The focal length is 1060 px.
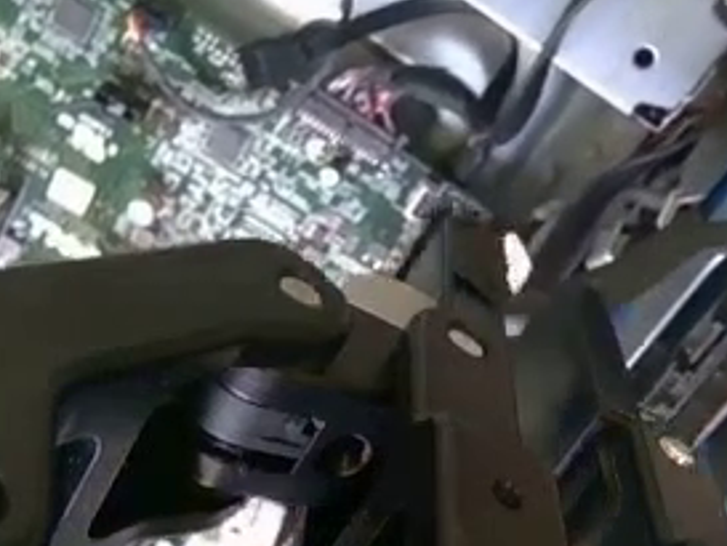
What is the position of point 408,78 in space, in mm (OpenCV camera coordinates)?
(14, -58, 322)

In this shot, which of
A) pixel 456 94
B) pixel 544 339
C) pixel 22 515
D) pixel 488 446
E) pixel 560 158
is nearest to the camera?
pixel 22 515

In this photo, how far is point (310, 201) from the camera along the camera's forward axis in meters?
0.351

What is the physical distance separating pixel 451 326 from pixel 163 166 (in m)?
0.250

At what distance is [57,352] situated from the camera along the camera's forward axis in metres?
0.085

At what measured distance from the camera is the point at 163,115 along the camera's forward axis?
0.348 m

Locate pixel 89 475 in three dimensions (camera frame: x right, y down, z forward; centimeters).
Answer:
(-2.3, 1.7, 9.1)

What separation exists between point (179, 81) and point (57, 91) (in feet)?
0.132

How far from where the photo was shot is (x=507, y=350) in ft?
0.387

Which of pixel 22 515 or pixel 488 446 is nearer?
pixel 22 515

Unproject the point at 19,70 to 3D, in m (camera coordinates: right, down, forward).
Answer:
(-0.108, -0.063, 0.350)

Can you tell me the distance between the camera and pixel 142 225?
36.0 centimetres

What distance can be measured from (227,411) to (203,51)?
9.98 inches

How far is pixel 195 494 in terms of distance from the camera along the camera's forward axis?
0.102m

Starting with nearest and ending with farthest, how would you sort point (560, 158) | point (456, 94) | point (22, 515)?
1. point (22, 515)
2. point (456, 94)
3. point (560, 158)

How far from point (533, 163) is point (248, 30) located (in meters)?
0.101

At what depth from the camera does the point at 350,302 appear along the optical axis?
0.119m

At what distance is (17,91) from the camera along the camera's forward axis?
35.2cm

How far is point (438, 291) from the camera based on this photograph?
133 mm

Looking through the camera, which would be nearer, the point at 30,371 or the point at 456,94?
the point at 30,371

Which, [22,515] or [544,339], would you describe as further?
[544,339]

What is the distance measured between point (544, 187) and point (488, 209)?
20mm

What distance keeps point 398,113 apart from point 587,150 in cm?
6.4
